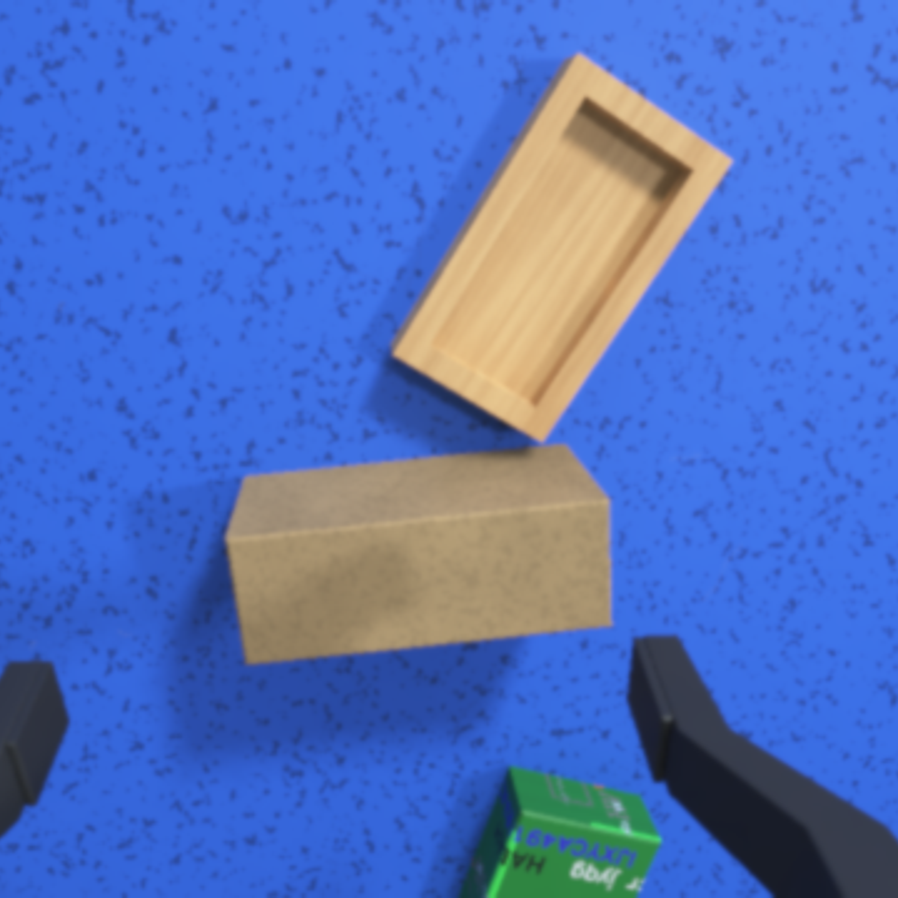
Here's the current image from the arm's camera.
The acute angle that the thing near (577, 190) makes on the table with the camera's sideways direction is 58 degrees.
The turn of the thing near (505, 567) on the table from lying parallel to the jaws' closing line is 3 degrees.
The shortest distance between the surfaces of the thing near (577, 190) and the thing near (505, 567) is 0.6 cm.
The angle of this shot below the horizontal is 71 degrees.
